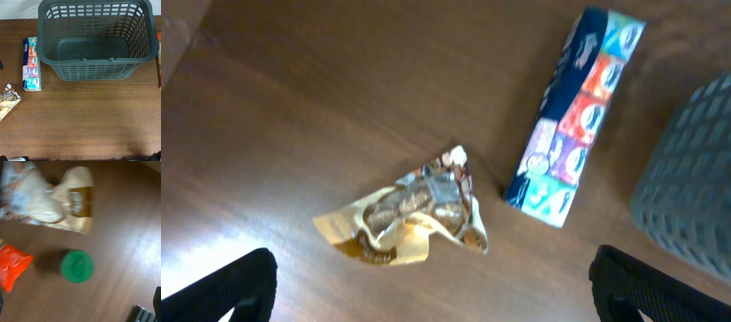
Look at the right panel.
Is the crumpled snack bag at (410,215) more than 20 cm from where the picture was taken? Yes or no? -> yes
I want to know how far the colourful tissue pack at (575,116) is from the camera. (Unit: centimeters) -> 34.7 cm
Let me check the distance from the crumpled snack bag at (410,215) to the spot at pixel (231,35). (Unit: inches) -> 15.0 in
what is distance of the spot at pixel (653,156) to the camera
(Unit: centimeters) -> 38.7 cm
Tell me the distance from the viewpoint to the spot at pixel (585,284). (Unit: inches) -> 15.4 in
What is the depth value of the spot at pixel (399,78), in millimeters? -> 414 mm
